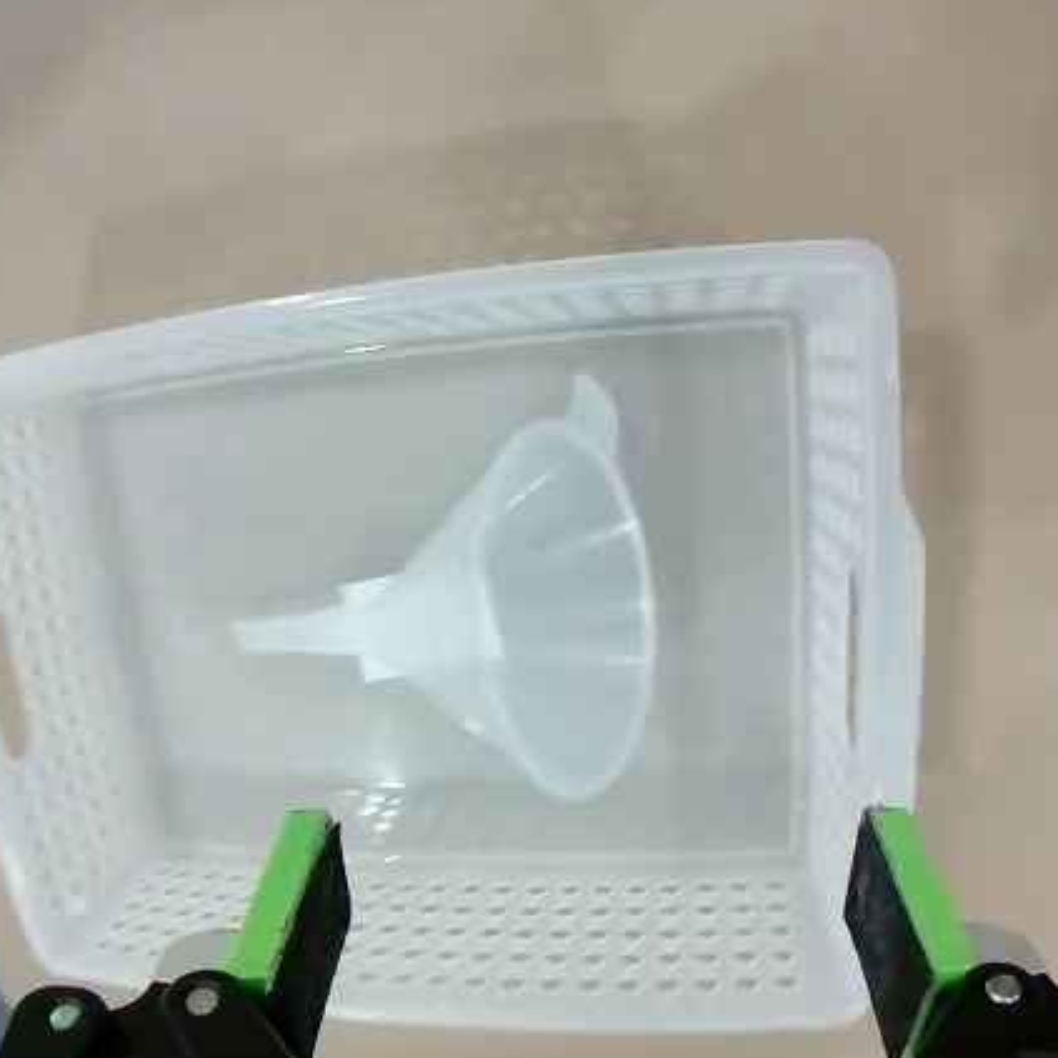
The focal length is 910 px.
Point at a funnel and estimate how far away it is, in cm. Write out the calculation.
Pixel: (518, 619)
Endpoints: (432, 534), (611, 781)
Span in the image = √((611 - 432)² + (781 - 534)²) = 305 px
Actual span ≈ 10.5 cm
Depth = focal length × actual span / span in the image = 910 × 10.5 / 305 = 31.3 cm
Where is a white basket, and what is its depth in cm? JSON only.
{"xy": [674, 901], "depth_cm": 29.8}
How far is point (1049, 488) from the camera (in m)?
0.268
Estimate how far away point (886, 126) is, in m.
0.246
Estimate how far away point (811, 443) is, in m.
0.268
